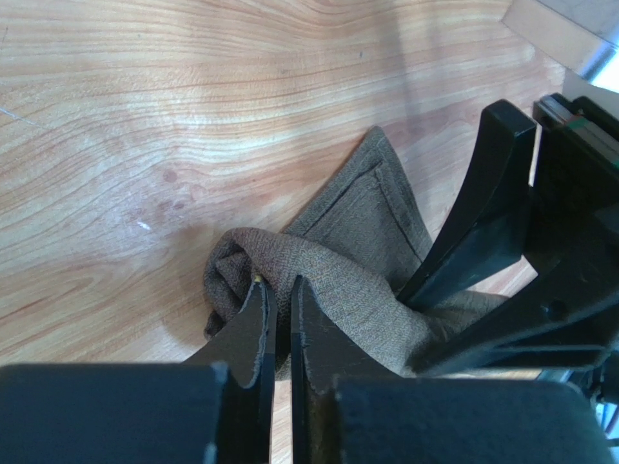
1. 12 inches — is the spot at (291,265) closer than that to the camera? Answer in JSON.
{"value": true}
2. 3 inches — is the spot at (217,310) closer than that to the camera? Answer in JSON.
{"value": false}
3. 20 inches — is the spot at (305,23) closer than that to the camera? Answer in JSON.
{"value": true}
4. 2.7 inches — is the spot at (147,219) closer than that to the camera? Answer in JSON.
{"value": false}
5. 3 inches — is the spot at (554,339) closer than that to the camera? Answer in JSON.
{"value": false}
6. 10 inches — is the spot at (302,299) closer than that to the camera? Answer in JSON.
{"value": true}
